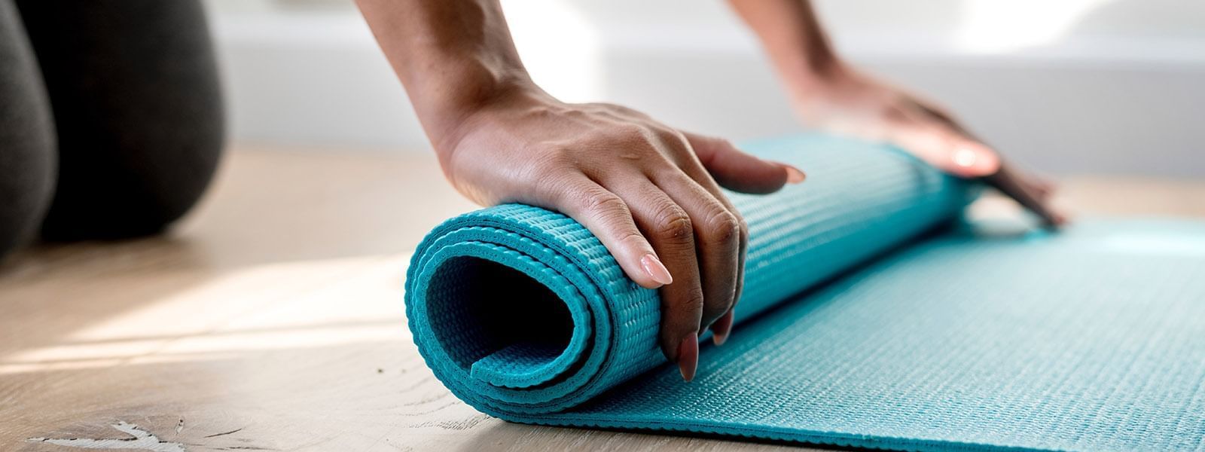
Operator: Range to the mat roll located at 604,323?
Robot: about 100.4 cm
